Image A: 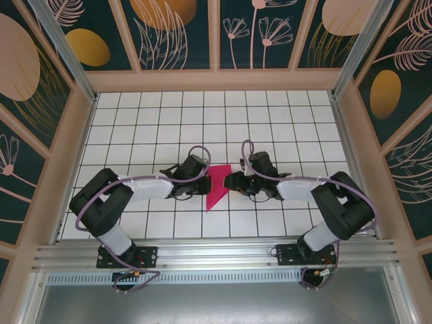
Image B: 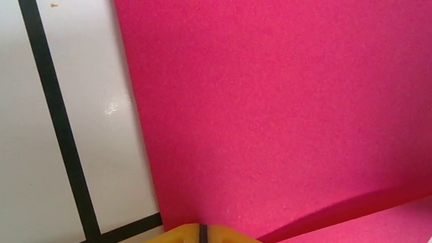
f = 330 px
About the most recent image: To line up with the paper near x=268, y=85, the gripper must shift right.
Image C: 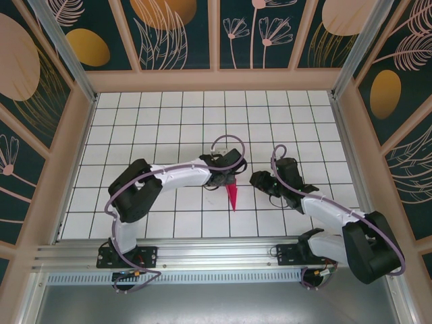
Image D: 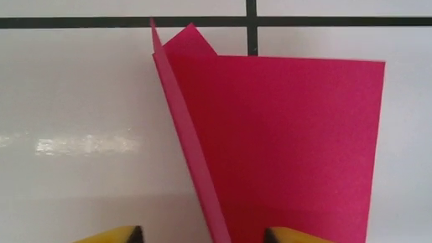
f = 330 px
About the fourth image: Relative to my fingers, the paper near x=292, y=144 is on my right.
